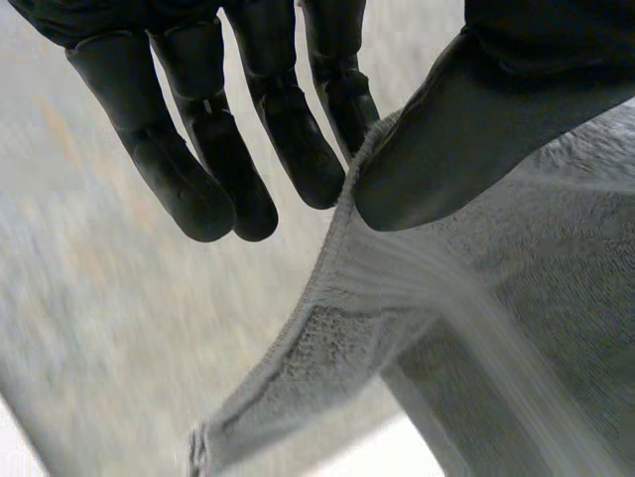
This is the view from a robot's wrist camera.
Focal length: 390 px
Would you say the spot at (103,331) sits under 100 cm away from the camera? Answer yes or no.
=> yes
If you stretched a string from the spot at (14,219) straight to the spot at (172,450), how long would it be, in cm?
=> Looks like 37.6 cm.
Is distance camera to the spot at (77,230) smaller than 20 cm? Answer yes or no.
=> no
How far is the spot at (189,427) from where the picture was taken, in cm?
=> I'd say 53.5 cm.
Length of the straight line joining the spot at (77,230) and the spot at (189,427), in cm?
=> ~30.9 cm
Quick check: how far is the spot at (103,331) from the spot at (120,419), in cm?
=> Around 12.3 cm.
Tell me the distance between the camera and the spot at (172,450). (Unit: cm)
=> The camera is 53.2 cm from the spot at (172,450).
